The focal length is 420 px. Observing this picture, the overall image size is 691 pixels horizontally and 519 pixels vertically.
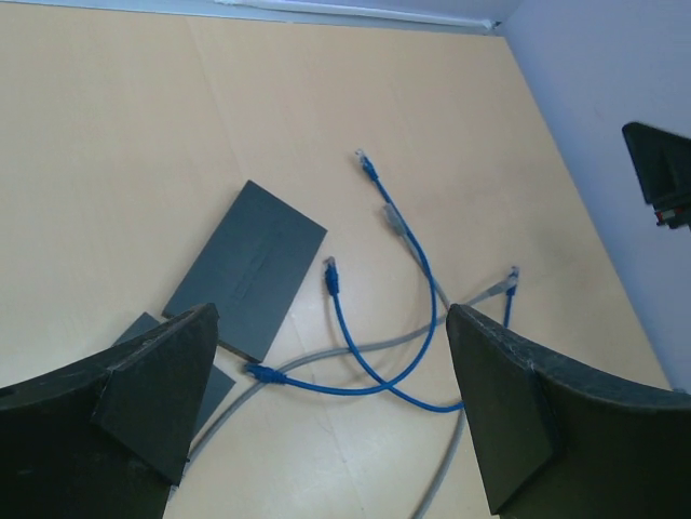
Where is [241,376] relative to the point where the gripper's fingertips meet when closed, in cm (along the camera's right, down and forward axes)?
(-9.5, 8.8, 24.6)

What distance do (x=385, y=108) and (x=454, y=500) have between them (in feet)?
1.630

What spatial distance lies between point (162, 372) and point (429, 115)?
0.604 metres

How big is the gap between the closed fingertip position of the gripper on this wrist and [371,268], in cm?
35.1

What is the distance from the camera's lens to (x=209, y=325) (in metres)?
0.142

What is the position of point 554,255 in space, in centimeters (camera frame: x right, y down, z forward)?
(32.6, -1.6, 66.5)

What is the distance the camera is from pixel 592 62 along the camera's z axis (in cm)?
71.0

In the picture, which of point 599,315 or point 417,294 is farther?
point 599,315

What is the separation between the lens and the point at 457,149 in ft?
2.080

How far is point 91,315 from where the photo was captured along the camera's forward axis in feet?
1.163

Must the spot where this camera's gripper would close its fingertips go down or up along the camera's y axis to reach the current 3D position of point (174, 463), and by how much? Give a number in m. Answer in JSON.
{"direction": "down", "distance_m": 0.037}

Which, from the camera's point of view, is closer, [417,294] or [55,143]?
[55,143]

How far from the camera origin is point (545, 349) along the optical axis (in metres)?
0.099

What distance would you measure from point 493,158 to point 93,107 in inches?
21.54

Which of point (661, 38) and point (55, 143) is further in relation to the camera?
point (661, 38)

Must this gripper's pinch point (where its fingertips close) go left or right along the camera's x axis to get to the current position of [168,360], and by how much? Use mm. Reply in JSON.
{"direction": "left", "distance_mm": 41}

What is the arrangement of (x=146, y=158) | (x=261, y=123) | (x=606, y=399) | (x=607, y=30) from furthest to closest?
(x=607, y=30)
(x=261, y=123)
(x=146, y=158)
(x=606, y=399)

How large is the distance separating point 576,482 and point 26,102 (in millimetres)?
492

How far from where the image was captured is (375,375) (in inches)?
17.27

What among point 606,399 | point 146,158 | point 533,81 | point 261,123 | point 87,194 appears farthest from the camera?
point 533,81

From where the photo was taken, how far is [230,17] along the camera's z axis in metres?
0.518

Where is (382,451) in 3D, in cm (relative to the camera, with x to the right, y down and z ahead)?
(3.6, 19.3, 43.7)

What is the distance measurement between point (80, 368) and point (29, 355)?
31.1cm

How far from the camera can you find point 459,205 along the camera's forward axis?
59.9 cm

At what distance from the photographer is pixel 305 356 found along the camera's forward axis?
43.0 centimetres

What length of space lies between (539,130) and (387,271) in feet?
1.514

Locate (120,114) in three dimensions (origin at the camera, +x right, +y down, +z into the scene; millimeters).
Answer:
(-227, -151, 417)
